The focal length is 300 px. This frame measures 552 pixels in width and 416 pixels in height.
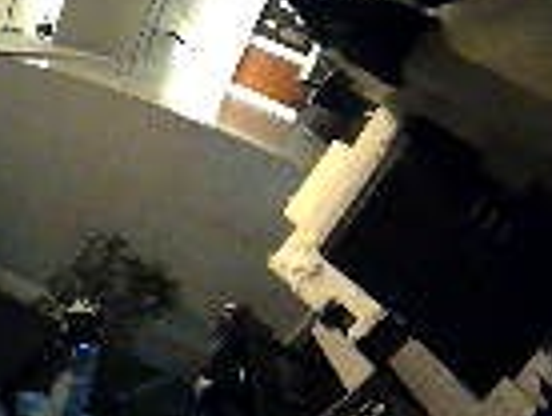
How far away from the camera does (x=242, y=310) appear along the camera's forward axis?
1181mm

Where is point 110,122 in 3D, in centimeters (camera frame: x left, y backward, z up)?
(101.3, -171.8, 57.9)

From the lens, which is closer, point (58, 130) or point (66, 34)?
point (58, 130)

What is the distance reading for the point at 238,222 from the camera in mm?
1957

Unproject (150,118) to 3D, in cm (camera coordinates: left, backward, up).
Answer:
(74.0, -173.2, 57.2)

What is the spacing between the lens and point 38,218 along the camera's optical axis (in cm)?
186.7

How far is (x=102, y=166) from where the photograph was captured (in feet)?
5.89

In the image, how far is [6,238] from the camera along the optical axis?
6.220 feet

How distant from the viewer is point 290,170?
6.168ft

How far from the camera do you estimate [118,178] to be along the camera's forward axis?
5.987 ft

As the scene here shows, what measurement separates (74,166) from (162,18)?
298.8cm

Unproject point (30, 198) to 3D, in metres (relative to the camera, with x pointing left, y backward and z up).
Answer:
(1.824, -1.820, 0.137)

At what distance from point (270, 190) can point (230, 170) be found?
0.900 feet

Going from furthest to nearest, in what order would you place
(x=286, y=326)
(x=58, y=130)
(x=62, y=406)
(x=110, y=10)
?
(x=110, y=10)
(x=286, y=326)
(x=58, y=130)
(x=62, y=406)

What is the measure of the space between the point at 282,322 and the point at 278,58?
508.7 centimetres

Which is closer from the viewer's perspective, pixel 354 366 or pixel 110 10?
pixel 354 366

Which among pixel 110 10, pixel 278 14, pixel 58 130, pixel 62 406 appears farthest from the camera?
pixel 278 14

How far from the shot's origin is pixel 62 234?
1916mm

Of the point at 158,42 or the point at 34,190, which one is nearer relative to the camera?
the point at 34,190

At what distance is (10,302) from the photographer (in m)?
1.95

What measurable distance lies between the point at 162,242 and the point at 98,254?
46.3 cm

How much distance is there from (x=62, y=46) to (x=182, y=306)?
152.22 inches

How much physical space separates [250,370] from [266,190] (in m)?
1.26
